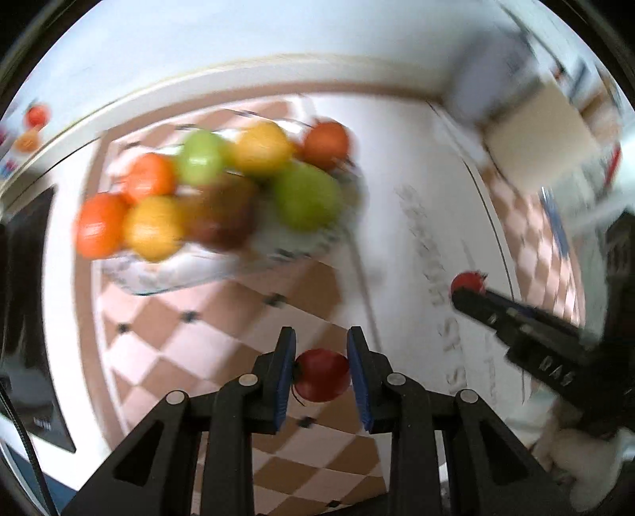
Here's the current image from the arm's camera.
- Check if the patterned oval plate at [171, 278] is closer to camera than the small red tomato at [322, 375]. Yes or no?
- No
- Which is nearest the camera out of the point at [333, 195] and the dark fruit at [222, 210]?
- The dark fruit at [222, 210]
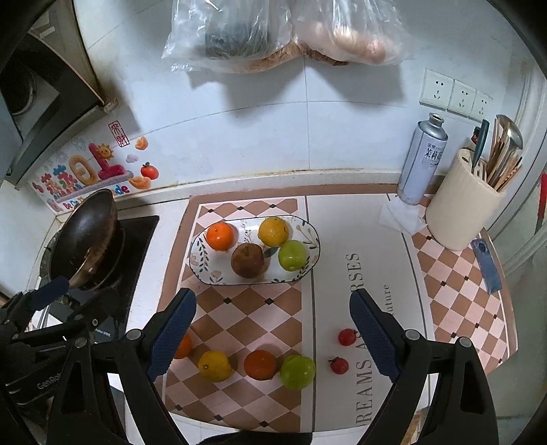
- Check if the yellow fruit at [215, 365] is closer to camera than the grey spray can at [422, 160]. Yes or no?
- Yes
